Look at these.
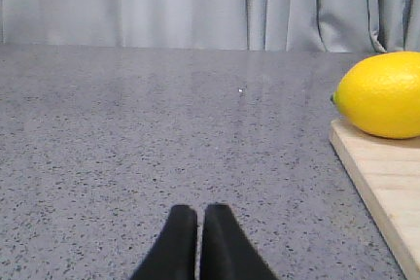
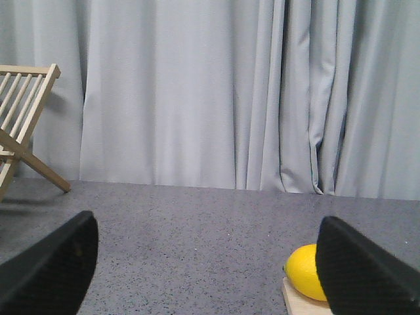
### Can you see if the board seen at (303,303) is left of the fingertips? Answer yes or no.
No

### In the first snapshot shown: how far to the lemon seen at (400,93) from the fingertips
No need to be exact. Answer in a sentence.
It's 272 mm.

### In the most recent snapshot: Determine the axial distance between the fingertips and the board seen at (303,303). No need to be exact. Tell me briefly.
Around 210 mm forward.

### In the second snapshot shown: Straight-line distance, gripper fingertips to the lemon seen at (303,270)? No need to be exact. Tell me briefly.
326 mm, roughly.

